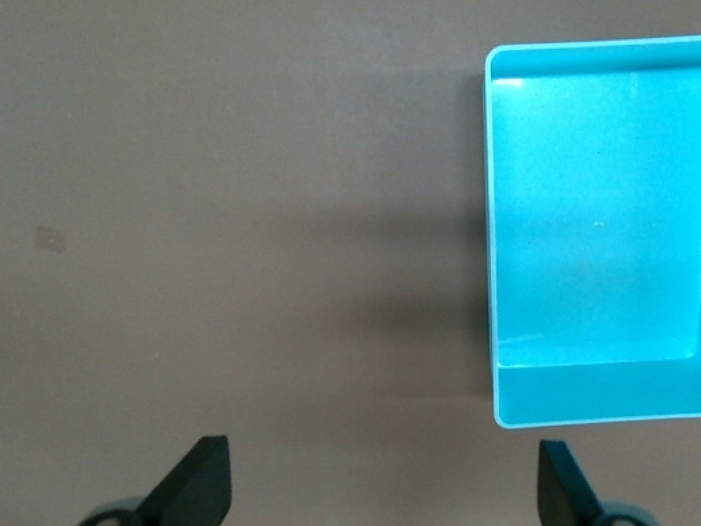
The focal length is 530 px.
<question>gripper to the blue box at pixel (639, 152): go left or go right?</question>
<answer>right</answer>
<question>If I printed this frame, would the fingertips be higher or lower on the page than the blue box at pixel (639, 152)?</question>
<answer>lower</answer>
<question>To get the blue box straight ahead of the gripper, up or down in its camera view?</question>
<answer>up</answer>
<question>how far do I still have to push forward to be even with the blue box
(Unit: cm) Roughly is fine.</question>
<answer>36 centimetres</answer>
